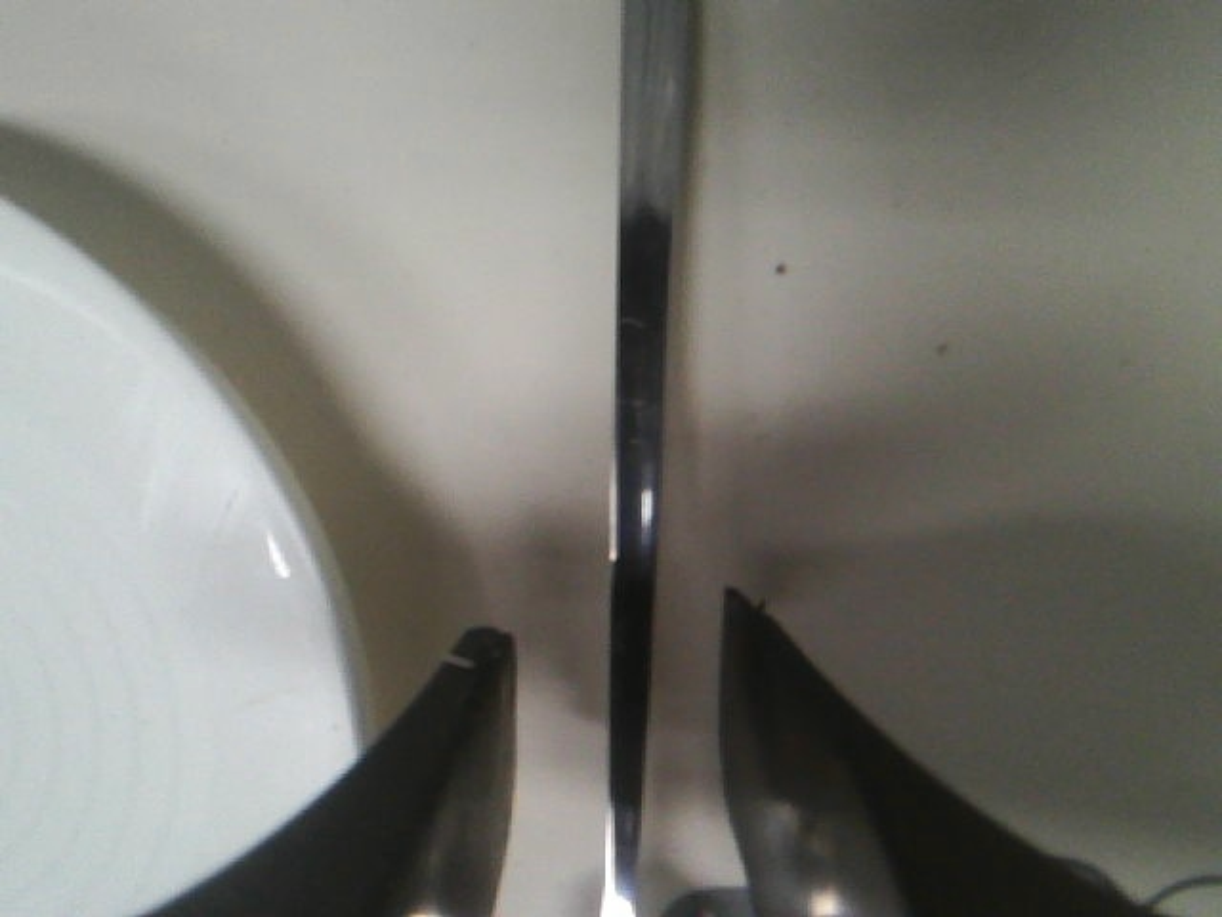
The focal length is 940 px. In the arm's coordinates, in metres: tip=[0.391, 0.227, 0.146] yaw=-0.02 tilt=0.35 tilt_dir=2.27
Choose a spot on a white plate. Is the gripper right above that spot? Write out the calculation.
White plate: pixel (176, 692)
Spot straight below the gripper: (663, 638)
Offset right in the image ≈ -0.078 m
Offset up in the image ≈ -0.010 m
Image right, in the arm's axes = (cos(yaw), sin(yaw)) = (cos(-0.02), sin(-0.02)) = (1.000, -0.020)
Image up, in the arm's axes = (-sin(yaw), cos(yaw)) = (0.020, 1.000)
Move = offset right · image right + offset up · image up = -0.078 · (1.000, -0.020) + (-0.010) · (0.020, 1.000) = (-0.078, -0.008) m
Target = tip + move = (0.391, 0.227) + (-0.078, -0.008) = (0.313, 0.219) m
Length of the move = √((-0.078)² + (-0.008)²) = 0.078 m
Lined up (within 0.02 m)? 0.078 ≥ 0.02, so no
